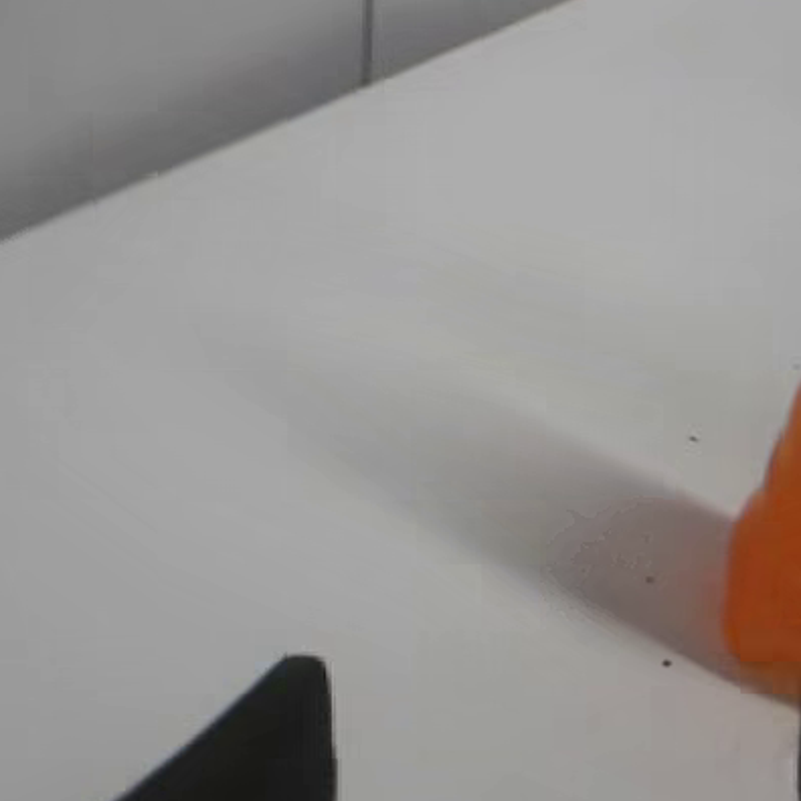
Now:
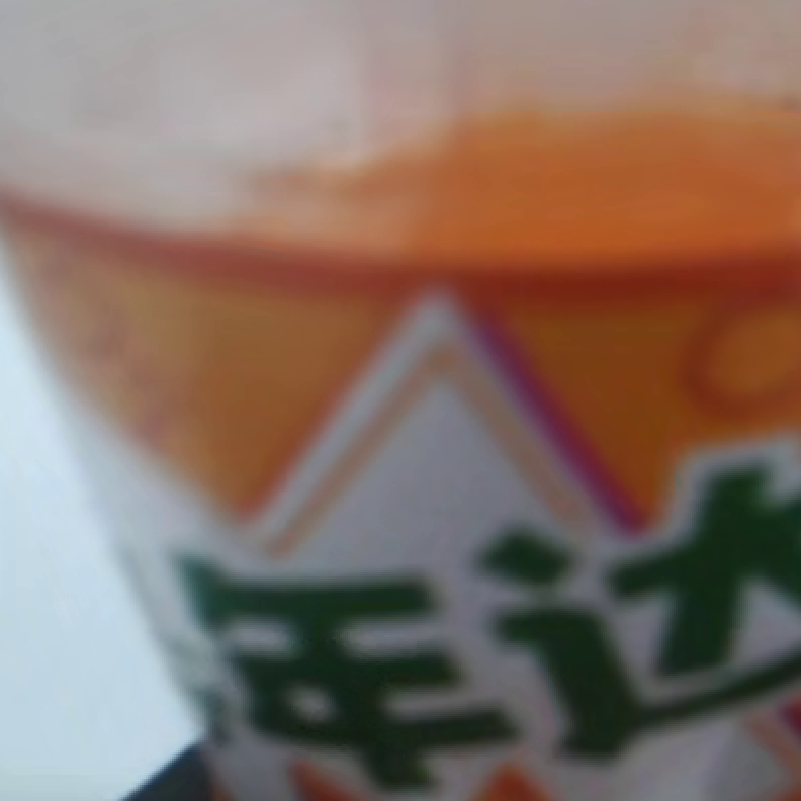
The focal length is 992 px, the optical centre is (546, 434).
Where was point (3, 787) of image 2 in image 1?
[498, 388]
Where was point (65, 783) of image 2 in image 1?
[531, 397]
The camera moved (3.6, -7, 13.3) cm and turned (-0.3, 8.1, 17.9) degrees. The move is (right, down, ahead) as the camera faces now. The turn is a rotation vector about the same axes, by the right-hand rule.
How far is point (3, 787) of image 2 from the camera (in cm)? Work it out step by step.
In image 1: (498, 388)
Lens distortion: small
With the camera's turn undone = (498, 388) rotated by (0.3, -8.1, -17.9) degrees = (345, 421)
Parallax in y = 421 - 787 = -366 px
Pixels from centre = 421 - 434 = -13 px
Depth = (focal length * move down - pixels from centre * move ahead) / parallax = (992 * (-7) - (-13) * 13.3) / (-366) = (-6944 - (-172.9)) / (-366) = -6771.1 / (-366) = 18.5 cm
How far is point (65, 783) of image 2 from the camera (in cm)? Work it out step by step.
In image 1: (531, 397)
Lens distortion: small
With the camera's turn undone = (531, 397) rotated by (0.3, -8.1, -17.9) degrees = (380, 420)
Parallax in y = 420 - 783 = -363 px
Pixels from centre = 420 - 434 = -14 px
Depth = (focal length * move down - pixels from centre * move ahead) / parallax = (992 * (-7) - (-14) * 13.3) / (-363) = (-6944 - (-186.2)) / (-363) = -6757.8 / (-363) = 18.6 cm
